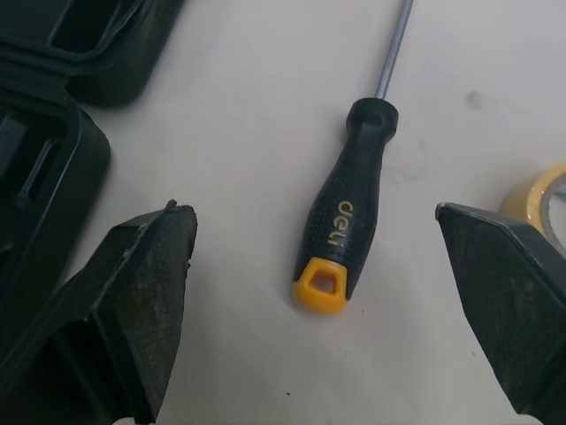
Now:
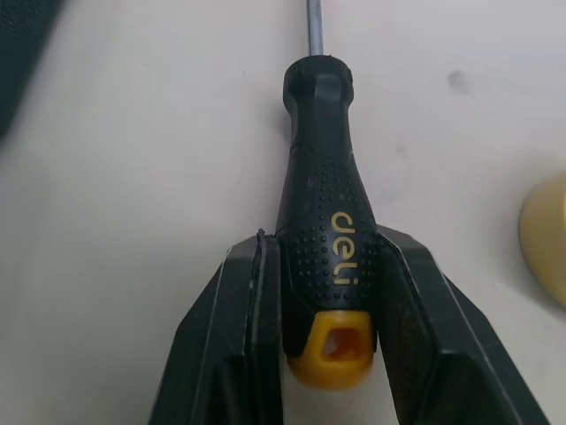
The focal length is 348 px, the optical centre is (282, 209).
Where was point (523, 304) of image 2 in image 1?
hidden
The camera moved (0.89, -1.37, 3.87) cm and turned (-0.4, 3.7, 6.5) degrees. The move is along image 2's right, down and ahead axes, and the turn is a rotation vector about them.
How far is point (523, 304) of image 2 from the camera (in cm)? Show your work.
Match in image 1: hidden, so can't triangulate
Depth by eye ≈ 10.0 cm
